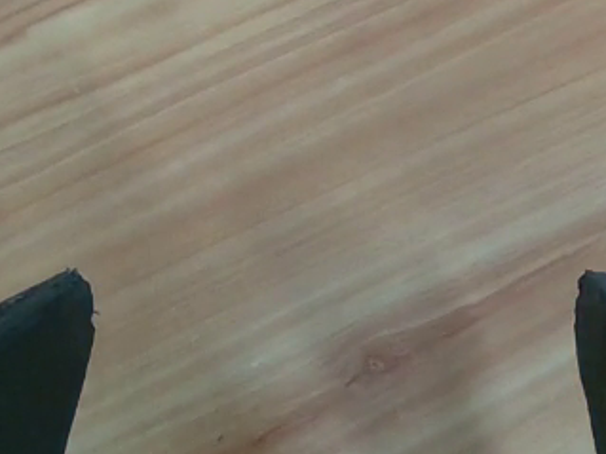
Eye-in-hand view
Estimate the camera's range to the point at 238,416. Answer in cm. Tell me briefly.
Approximately 19.4 cm.
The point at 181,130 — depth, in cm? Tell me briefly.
About 21.4 cm from the camera.
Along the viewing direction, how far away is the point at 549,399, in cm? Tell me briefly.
The point at 549,399 sits about 19.9 cm away.
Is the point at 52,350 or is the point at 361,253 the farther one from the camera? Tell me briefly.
The farther one is the point at 361,253.
